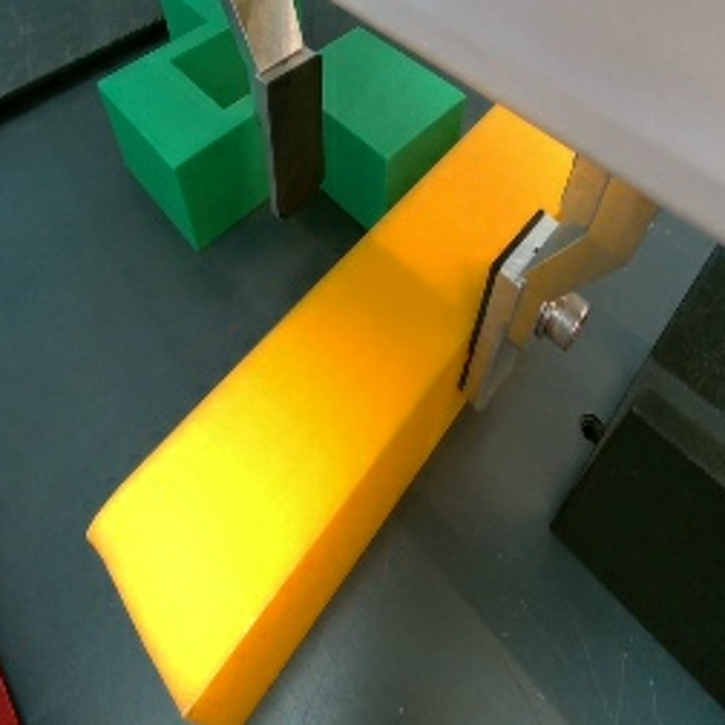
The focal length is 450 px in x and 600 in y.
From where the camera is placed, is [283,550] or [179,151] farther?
[179,151]

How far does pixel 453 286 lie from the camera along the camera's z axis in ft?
0.426

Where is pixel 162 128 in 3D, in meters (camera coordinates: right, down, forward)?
(-0.074, -0.065, 0.164)

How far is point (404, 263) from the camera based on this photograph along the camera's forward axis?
13.3 cm

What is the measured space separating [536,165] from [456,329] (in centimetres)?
6.6

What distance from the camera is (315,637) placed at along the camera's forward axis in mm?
114

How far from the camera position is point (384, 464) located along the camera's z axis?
0.361 feet

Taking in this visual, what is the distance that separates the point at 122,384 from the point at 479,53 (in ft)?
0.442

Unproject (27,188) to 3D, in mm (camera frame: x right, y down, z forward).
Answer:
(-150, -58, 196)

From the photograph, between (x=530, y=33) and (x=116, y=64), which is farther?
(x=116, y=64)

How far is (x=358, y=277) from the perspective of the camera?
13.0 centimetres

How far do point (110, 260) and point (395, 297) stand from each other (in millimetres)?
120

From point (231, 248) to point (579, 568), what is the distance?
0.478 feet

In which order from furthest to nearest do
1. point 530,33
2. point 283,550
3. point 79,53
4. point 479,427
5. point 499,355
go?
point 79,53 > point 479,427 > point 499,355 > point 283,550 > point 530,33

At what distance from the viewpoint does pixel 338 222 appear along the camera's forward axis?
7.32 inches

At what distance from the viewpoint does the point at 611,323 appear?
6.39 inches

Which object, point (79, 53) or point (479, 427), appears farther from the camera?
point (79, 53)

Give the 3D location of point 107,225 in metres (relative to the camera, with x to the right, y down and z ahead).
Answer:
(-0.106, -0.043, 0.185)

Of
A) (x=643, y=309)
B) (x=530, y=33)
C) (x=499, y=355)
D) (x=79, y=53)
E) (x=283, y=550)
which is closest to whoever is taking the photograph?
(x=530, y=33)

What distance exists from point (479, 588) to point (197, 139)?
145mm

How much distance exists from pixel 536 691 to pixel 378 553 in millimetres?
46

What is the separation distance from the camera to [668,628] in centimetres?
10.9

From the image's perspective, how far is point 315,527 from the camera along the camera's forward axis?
0.097 meters
